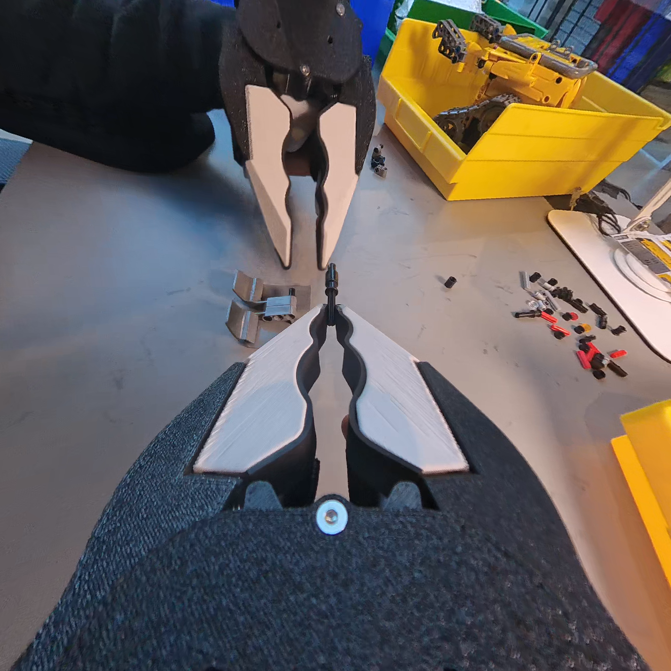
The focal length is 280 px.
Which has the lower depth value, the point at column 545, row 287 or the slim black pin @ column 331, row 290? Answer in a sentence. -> That's the slim black pin @ column 331, row 290.
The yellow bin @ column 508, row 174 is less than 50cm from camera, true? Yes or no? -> Yes
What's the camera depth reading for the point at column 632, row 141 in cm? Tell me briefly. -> 34.2cm, roughly.
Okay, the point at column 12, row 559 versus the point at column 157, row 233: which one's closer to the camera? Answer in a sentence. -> That would be the point at column 12, row 559.
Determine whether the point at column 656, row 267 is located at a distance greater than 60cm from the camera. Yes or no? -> No
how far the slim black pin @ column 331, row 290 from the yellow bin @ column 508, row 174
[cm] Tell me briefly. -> Roughly 31.0cm in a straight line.
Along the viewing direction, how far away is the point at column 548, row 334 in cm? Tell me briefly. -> Close to 25.3cm.
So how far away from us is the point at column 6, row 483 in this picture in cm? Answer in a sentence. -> The point at column 6, row 483 sits about 13.1cm away.
